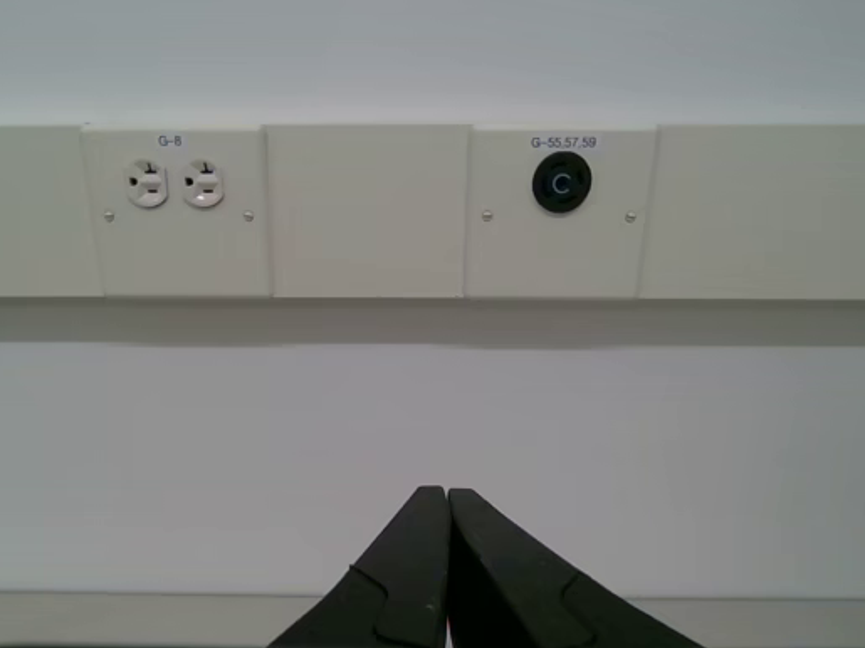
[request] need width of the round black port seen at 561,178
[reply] 40 millimetres
